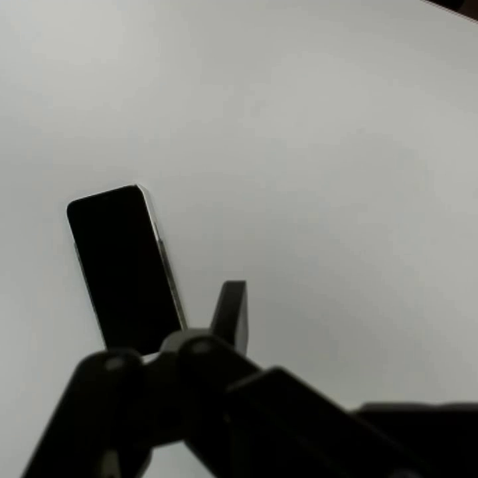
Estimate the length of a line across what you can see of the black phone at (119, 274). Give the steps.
Actual size ≈ 7.5 cm
Endpoints: (86, 284), (167, 261)
Apparent size = √((167 − 86)² + (284 − 261)²) = 84 px
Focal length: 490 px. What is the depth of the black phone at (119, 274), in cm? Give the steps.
Distance from the camera = focal length × actual size / apparent size = 490 × 7.5 / 84 = 43.8 cm
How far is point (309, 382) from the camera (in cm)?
43.3
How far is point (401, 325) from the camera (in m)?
0.425
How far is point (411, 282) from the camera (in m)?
0.421
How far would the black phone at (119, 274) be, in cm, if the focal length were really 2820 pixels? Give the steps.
Distance from the camera = focal length × actual size / apparent size = 2820 × 7.5 / 84 = 251.8 cm
